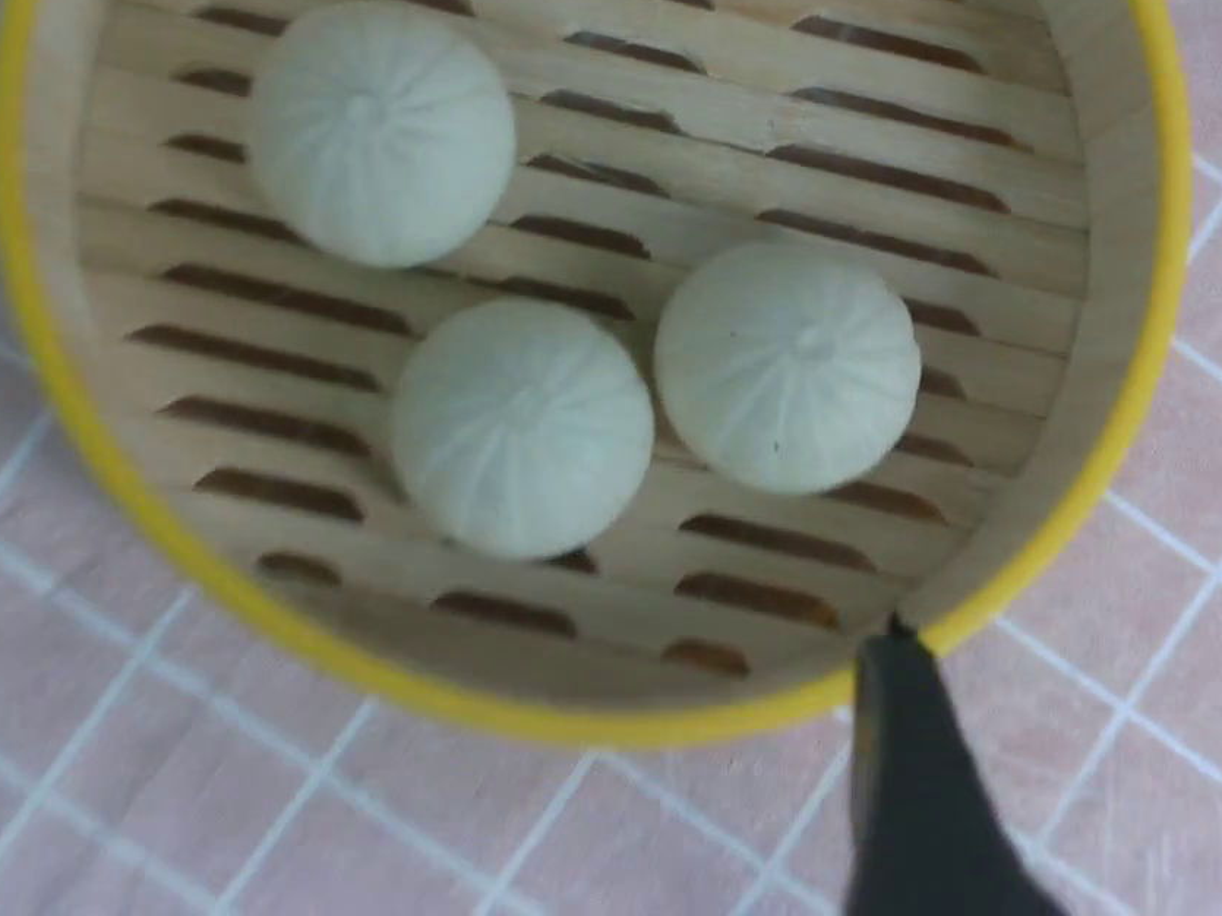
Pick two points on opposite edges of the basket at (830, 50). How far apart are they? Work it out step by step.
True span ≈ 21.5 cm
Opposite edges: (13, 304), (1174, 304)
Span in the image = 1174 − 13 = 1161 px
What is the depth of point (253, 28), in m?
0.274
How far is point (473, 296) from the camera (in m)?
0.269
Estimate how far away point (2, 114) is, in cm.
23.4
